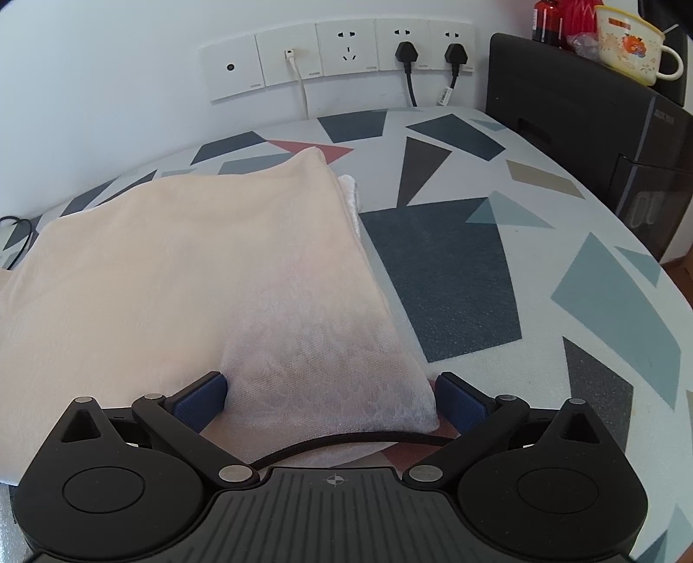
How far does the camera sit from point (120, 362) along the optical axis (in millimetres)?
139

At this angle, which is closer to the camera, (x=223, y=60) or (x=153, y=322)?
(x=153, y=322)

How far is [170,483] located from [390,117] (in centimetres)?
47.3

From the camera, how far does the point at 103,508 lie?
3.8cm

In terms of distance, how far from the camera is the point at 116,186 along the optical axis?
394mm

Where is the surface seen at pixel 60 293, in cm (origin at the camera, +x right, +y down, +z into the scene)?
(-22.3, -0.7, 19.6)

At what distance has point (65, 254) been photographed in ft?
0.751

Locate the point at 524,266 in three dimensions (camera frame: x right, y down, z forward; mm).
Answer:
(133, -25, 195)

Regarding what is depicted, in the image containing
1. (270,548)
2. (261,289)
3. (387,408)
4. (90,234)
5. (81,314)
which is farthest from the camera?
(90,234)

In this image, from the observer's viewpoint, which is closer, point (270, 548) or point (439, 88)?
point (270, 548)

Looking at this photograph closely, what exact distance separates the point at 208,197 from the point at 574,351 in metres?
0.268

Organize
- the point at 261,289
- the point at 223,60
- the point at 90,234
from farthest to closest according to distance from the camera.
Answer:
1. the point at 223,60
2. the point at 90,234
3. the point at 261,289

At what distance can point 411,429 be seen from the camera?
111 millimetres

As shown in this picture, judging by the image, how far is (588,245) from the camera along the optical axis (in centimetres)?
20.1

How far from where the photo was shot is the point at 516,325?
0.166 meters

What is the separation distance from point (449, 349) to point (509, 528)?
13.0 centimetres

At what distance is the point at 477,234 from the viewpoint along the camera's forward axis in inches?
8.64

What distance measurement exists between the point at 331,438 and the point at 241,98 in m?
0.469

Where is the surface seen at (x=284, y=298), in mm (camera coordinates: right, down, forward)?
(-21, -1, 142)

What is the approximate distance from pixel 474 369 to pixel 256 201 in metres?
0.166

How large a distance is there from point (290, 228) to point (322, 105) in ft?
1.176

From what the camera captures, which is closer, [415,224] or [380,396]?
[380,396]

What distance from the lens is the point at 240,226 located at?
0.188 meters
